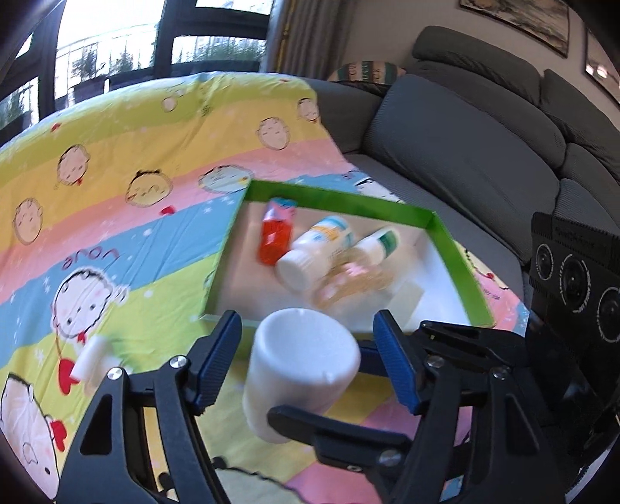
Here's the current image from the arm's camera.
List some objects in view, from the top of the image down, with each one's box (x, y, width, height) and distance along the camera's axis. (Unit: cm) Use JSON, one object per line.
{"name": "striped pillow", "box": [328, 61, 78, 24], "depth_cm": 74.8}
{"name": "red bottle", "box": [258, 198, 38, 68], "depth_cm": 26.4}
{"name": "clear plastic bag", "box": [313, 255, 80, 56], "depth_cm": 24.6}

